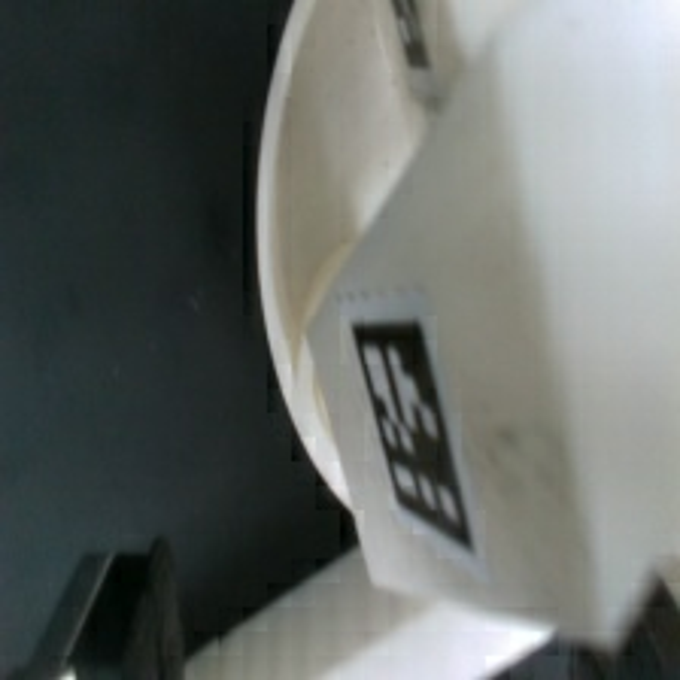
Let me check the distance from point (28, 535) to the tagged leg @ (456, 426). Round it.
Approximately 16 cm.
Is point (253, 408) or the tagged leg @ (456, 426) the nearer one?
The tagged leg @ (456, 426), I think.
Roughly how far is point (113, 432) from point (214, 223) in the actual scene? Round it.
Estimated: 5 cm.
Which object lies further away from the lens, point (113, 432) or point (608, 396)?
Point (113, 432).
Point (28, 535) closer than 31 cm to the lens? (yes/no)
yes
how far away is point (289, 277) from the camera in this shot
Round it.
Roughly 13 cm from the viewpoint.
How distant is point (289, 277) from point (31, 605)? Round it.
Straight line: 12 cm.
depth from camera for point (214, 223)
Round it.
Approximately 14 cm.
